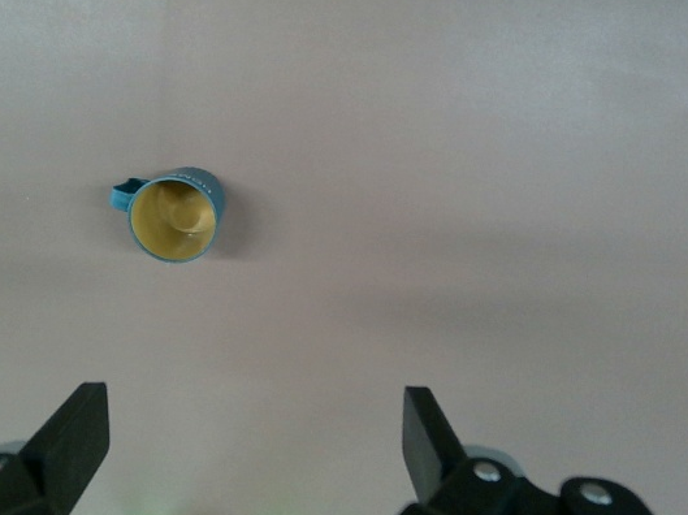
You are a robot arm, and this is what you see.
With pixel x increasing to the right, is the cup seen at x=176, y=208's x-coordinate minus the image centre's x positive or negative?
negative
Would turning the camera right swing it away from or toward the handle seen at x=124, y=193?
away from
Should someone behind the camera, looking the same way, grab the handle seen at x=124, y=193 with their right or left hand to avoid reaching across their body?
left
